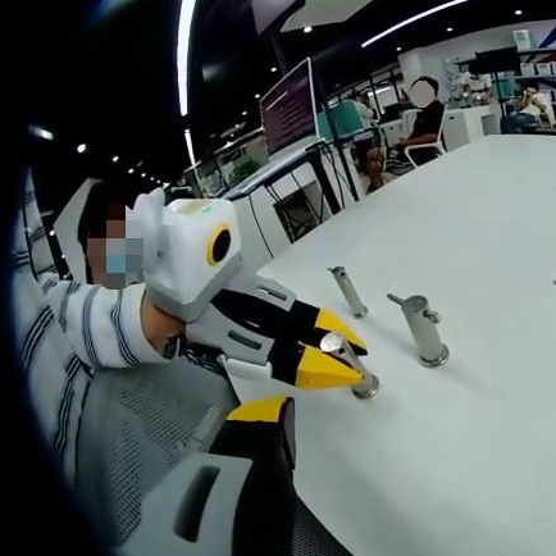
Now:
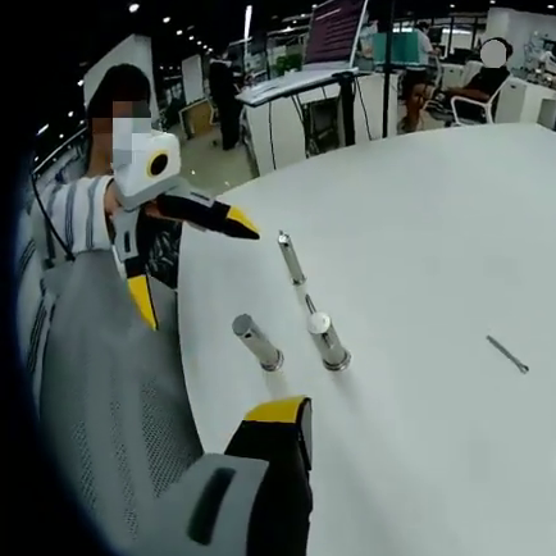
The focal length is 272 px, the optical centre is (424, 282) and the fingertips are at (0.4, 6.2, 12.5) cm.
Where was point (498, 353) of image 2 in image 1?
out of view
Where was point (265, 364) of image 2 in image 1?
[360, 391]
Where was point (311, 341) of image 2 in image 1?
[402, 351]
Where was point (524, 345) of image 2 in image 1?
out of view
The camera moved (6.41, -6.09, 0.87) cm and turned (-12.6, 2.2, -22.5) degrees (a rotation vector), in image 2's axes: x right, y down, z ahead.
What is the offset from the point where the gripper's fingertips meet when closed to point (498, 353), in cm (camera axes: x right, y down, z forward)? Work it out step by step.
In image 1: out of view, so can't triangulate
Depth by eye ≈ 24.8 cm
Right of the camera ≈ 7.0 cm
Down from the camera ≈ 6.8 cm
Offset = (right, down, depth) - fingertips = (7.0, 6.8, 24.8) - (0.4, 6.2, 12.5) = (6.6, 0.6, 12.3) cm
Is that point where the fingertips would close? no
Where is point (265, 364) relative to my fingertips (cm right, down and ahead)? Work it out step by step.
In image 1: (360, 391)
Lens distortion: too large to triangulate
Depth by eye ≈ 21.1 cm
Right of the camera ≈ -14.6 cm
Down from the camera ≈ 7.5 cm
Offset = (right, down, depth) - fingertips = (-14.6, 7.5, 21.1) - (0.4, 6.2, 12.5) = (-15.0, 1.3, 8.6) cm
Is that point where the fingertips would close? no
